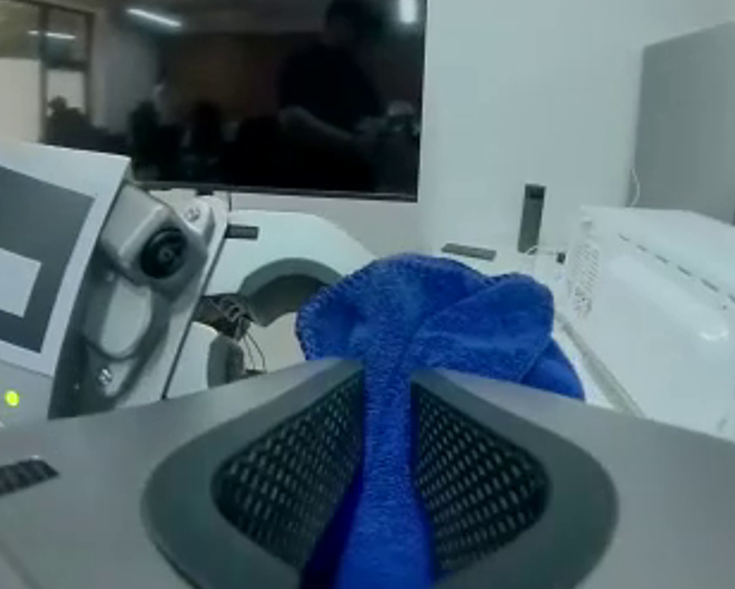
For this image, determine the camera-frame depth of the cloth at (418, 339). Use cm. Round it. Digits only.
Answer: 12
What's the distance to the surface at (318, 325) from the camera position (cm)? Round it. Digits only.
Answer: 13
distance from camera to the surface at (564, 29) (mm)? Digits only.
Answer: 856
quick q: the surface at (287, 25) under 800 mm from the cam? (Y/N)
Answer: Y
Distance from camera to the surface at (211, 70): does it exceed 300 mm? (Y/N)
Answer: Y
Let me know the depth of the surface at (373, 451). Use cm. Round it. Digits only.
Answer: 12
